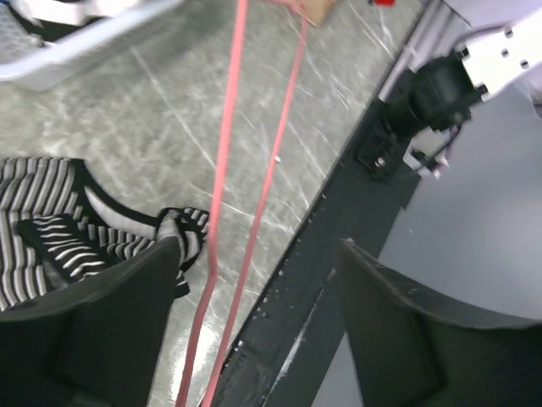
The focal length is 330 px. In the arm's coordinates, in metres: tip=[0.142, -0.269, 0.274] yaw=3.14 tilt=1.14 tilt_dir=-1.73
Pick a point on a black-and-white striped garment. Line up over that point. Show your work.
Black-and-white striped garment: pixel (38, 186)
Going straight down, the gripper lands at: (195, 269)
Error right in the image ≈ -0.168 m
Error up in the image ≈ 0.080 m
Image right, in the arm's axes = (cos(yaw), sin(yaw)) = (cos(3.14), sin(3.14)) = (-1.000, 0.002)
Image up, in the arm's axes = (-sin(yaw), cos(yaw)) = (-0.002, -1.000)
Move = error right × image right + error up × image up = -0.168 × (-1.000, 0.002) + 0.080 × (-0.002, -1.000) = (0.168, -0.080) m
Goal = tip + move = (0.142, -0.269) + (0.168, -0.080) = (0.310, -0.349) m
Length of the move = √(0.168² + (-0.080)²) = 0.186 m
Lined up before the move (within 0.02 m)? 0.186 ≥ 0.02, so no
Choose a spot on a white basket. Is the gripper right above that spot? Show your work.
White basket: pixel (36, 68)
Going straight down, the gripper lands at: (195, 269)
Error right in the image ≈ -0.155 m
Error up in the image ≈ 0.162 m
Image right, in the arm's axes = (cos(yaw), sin(yaw)) = (cos(3.14), sin(3.14)) = (-1.000, 0.002)
Image up, in the arm's axes = (-sin(yaw), cos(yaw)) = (-0.002, -1.000)
Move = error right × image right + error up × image up = -0.155 × (-1.000, 0.002) + 0.162 × (-0.002, -1.000) = (0.155, -0.162) m
Goal = tip + move = (0.142, -0.269) + (0.155, -0.162) = (0.297, -0.431) m
Length of the move = √(0.155² + (-0.162)²) = 0.224 m
Lined up (within 0.02 m)? 0.224 ≥ 0.02, so no
